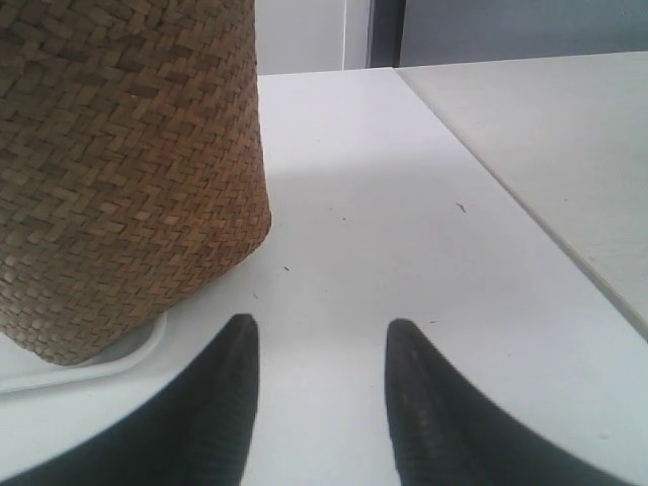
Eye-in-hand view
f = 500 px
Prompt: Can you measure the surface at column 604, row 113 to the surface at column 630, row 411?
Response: Around 0.440m

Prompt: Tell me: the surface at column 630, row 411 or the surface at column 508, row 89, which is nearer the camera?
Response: The surface at column 630, row 411

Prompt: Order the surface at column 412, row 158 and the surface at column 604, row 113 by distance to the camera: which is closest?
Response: The surface at column 412, row 158

